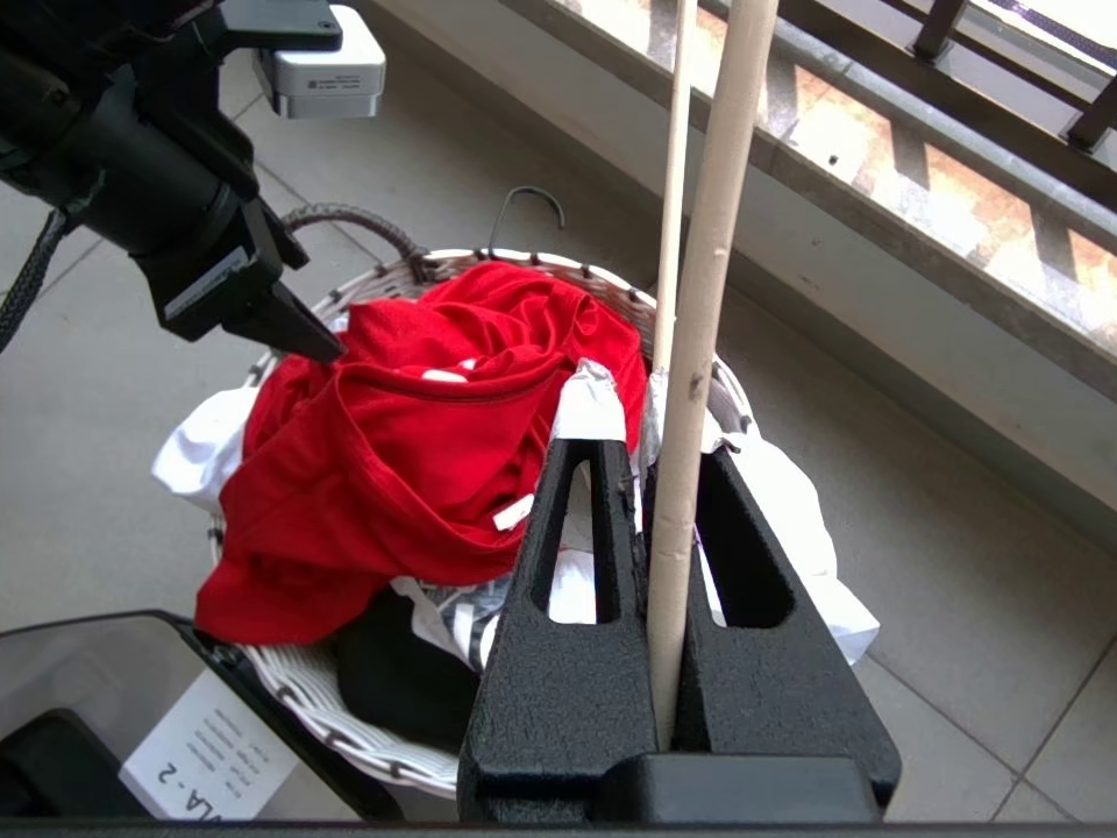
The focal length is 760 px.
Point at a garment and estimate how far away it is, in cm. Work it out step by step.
Pixel: (395, 452)
Edge pixels: (357, 305), (455, 585)
Size in the image = sqrt((455 - 357)**2 + (585 - 305)**2) = 297 px
Real size ~ 17.0 cm
Distance from the camera = focal length * real size / size in the image = 760 * 17.0 / 297 = 43.5 cm
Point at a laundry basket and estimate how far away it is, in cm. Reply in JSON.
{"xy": [297, 667], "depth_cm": 48.9}
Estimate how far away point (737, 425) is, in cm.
47.9
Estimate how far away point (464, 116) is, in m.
0.988
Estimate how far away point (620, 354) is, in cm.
48.2
